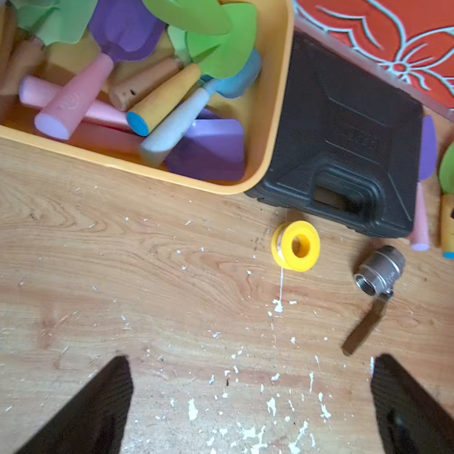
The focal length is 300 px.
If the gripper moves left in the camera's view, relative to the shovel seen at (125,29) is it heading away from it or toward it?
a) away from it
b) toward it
b) toward it
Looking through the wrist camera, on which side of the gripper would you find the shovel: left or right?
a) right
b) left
b) left
